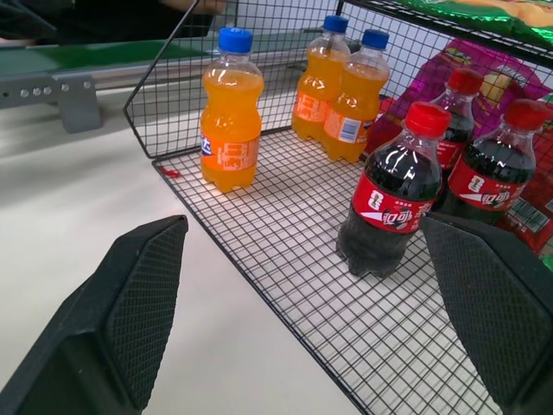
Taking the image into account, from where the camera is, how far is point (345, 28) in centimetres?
42.5

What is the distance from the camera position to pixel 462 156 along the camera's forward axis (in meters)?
0.323

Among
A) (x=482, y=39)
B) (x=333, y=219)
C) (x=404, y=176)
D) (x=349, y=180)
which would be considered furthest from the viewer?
(x=349, y=180)

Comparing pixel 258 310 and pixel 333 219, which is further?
pixel 333 219

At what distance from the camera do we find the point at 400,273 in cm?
32.8

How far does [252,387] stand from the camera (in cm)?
21.5

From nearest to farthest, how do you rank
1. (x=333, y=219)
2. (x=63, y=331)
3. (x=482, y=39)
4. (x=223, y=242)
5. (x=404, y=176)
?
(x=63, y=331), (x=482, y=39), (x=404, y=176), (x=223, y=242), (x=333, y=219)

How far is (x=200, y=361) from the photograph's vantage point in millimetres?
224

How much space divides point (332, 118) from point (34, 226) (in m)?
0.348

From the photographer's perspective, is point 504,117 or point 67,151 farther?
point 67,151

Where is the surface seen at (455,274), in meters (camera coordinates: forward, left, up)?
(0.084, -0.046, -0.017)

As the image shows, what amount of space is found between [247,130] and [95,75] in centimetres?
21.2

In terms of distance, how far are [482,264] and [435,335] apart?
239mm

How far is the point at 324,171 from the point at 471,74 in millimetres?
190

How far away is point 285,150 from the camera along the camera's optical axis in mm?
471

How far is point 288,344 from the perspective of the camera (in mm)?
246

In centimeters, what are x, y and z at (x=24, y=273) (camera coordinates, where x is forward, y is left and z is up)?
(25.9, 19.1, -5.1)

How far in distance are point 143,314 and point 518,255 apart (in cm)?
7.9

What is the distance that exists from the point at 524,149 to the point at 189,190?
32.5 centimetres

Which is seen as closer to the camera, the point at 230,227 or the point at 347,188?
the point at 230,227

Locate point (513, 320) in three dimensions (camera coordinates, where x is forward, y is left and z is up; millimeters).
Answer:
(64, -46, -22)

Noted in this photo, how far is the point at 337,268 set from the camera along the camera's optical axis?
321 millimetres

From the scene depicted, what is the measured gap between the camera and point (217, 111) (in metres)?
0.324
